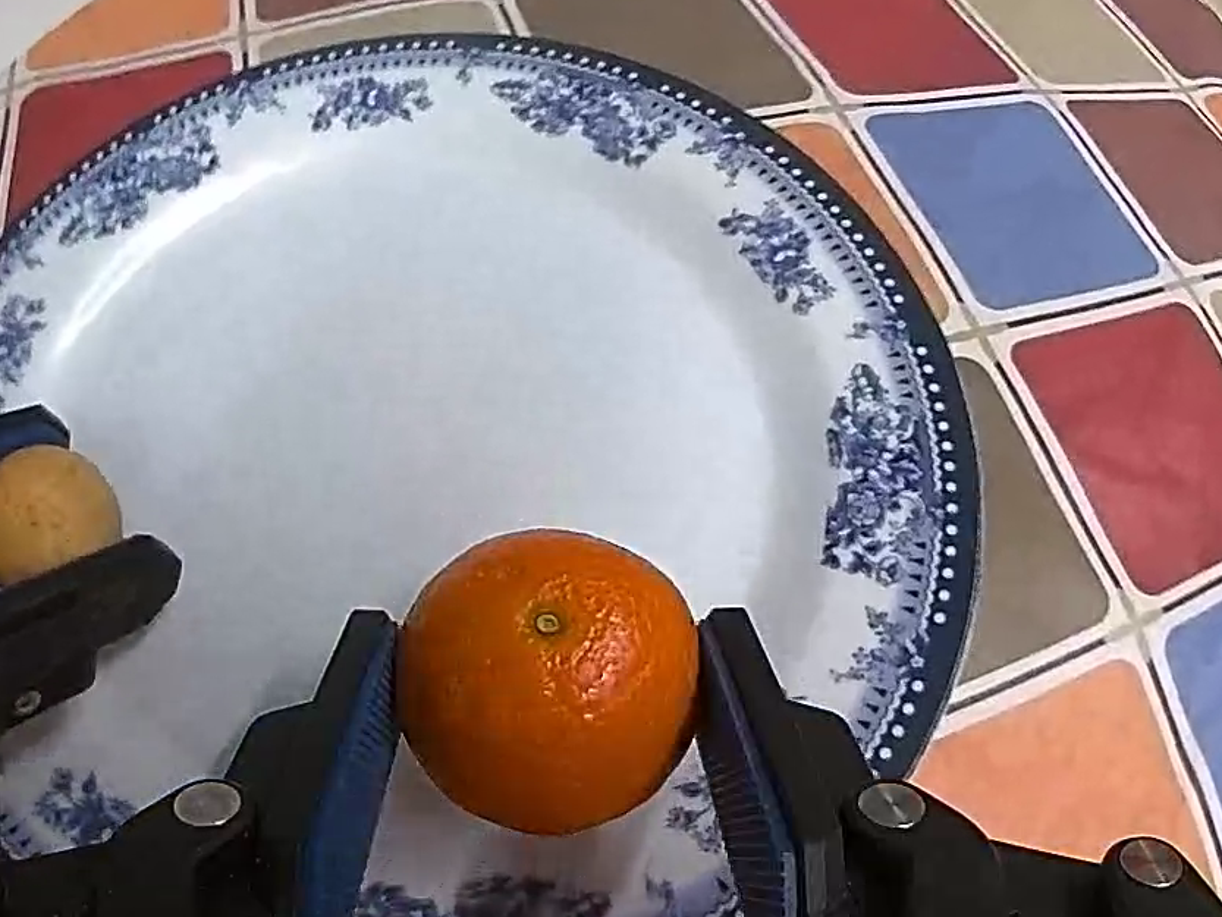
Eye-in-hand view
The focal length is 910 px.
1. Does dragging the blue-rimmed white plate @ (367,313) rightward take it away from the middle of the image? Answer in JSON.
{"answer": "no"}
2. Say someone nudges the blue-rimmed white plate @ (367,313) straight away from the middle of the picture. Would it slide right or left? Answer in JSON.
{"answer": "left"}
